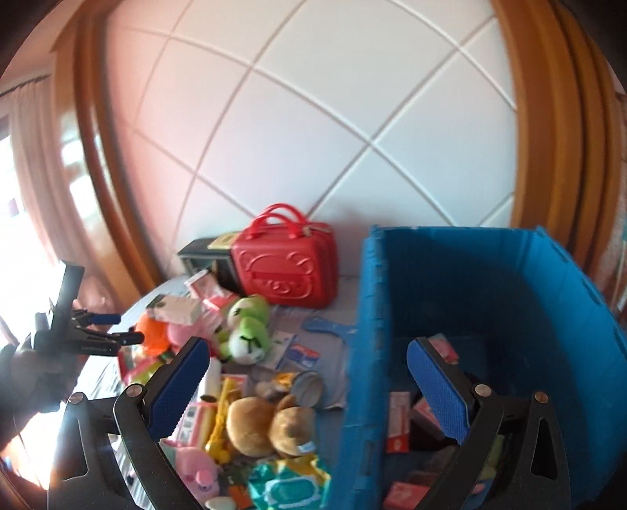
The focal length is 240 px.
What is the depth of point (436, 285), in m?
0.472
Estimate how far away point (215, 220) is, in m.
0.853
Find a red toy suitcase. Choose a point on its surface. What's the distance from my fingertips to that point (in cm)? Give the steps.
Where the fingertips would meet: pixel (310, 334), depth ≈ 12.9 cm
Red toy suitcase: pixel (286, 261), depth ≈ 63.4 cm
Ahead = object depth − fingertip depth = 63.4 − 12.9 = 50.5 cm
Right of the fingertips ≈ -6.0 cm
Down from the fingertips ≈ -5.4 cm
Distance = √(ahead² + right² + down²) = √(50.5² + (-6.0)² + (-5.4)²) = 51.1 cm
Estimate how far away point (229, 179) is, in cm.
74.9
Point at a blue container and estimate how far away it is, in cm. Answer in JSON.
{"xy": [477, 296], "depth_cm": 45.7}
